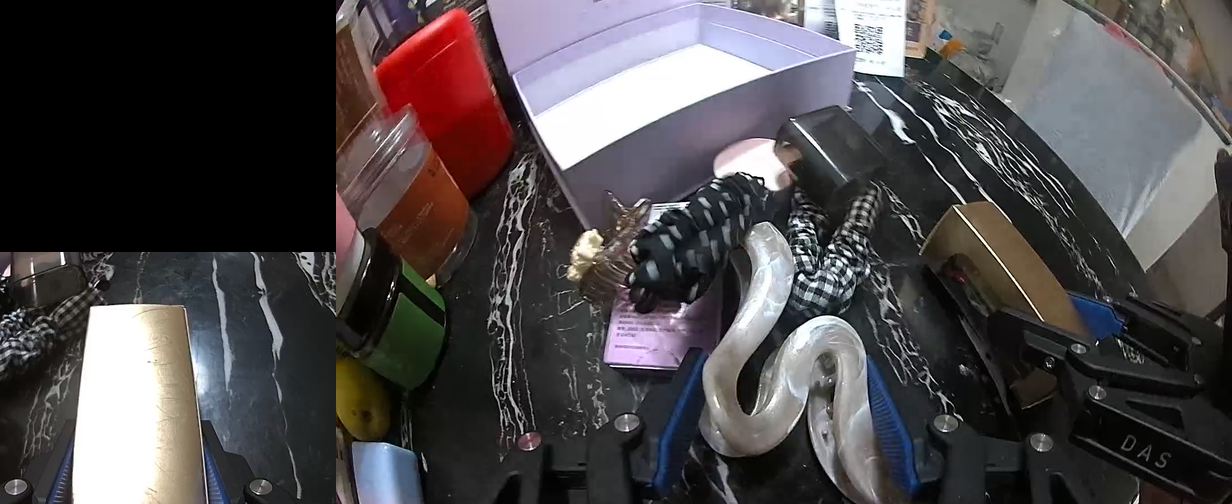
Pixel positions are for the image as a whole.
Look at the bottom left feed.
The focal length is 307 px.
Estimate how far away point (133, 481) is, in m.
0.091
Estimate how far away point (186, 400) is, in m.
0.109
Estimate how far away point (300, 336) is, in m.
0.156
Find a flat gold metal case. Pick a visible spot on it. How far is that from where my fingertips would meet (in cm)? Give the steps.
Where the fingertips would meet: at (141, 430), depth: about 12.9 cm
Flat gold metal case: at (141, 419), depth: about 10.4 cm
Ahead = object depth - fingertip depth = 10.4 - 12.9 = -2.5 cm
Right of the fingertips: about 0.0 cm
Down from the fingertips: about -1.1 cm
Straight-line distance = sqrt(ahead^2 + right^2 + down^2) = sqrt((-2.5)^2 + 0.0^2 + (-1.1)^2) = 2.7 cm
